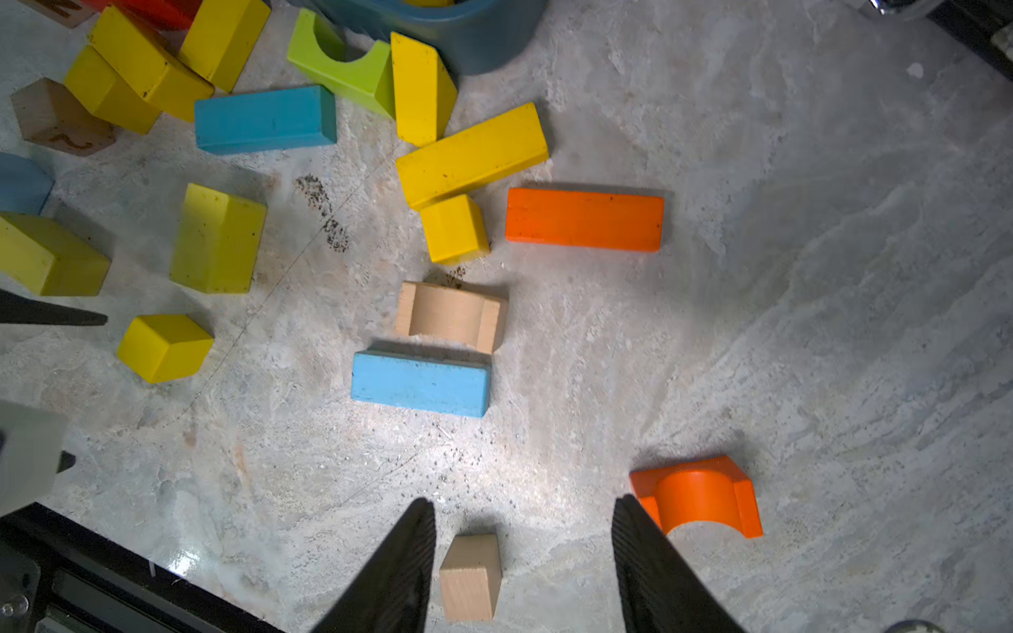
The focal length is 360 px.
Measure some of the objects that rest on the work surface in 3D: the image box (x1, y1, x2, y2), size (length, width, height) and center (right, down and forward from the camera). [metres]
- wooden arch block: [287, 8, 395, 119], [0.067, 0.034, 0.028], [-0.094, -0.140, 0.219] m
- natural wooden block: [395, 282, 508, 354], [0.062, 0.029, 0.029], [-0.030, 0.000, 0.217] m

